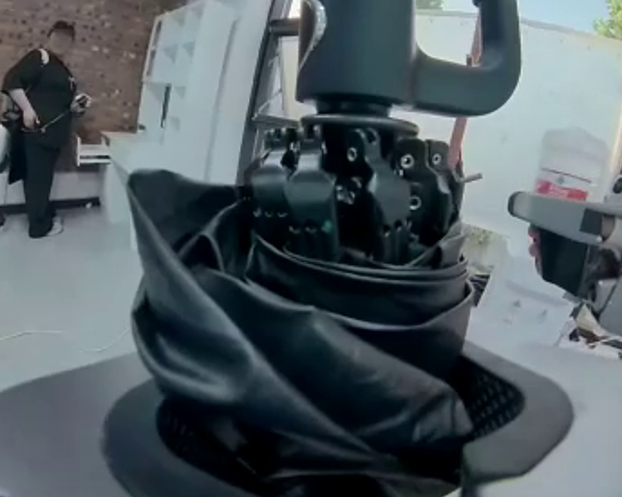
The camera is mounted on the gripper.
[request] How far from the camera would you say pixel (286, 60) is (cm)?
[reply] 198.4 cm from the camera.
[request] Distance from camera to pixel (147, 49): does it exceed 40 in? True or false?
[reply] true
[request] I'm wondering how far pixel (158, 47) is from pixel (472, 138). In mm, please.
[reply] I'd say 2695 mm.
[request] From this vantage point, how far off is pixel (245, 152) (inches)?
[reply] Around 90.4 in.
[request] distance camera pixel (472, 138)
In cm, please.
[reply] Maybe 128.9 cm.
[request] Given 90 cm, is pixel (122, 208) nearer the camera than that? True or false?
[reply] false
